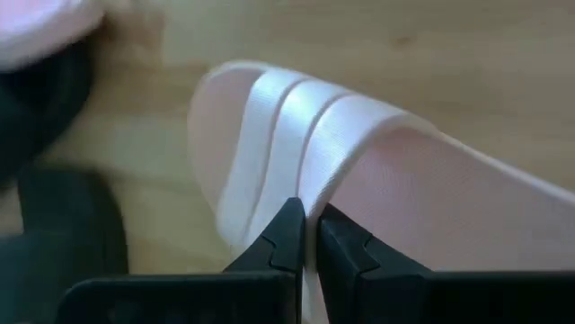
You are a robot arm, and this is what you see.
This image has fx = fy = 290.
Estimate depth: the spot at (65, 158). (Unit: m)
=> 0.271 m.
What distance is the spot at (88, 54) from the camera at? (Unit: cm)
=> Close to 25.4 cm.
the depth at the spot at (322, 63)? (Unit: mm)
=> About 172 mm from the camera.
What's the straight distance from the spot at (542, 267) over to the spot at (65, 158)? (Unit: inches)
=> I'd say 13.9 in.
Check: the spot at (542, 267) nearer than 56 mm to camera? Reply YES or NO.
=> NO
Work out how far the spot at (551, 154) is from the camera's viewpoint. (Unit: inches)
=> 5.1 in, roughly.
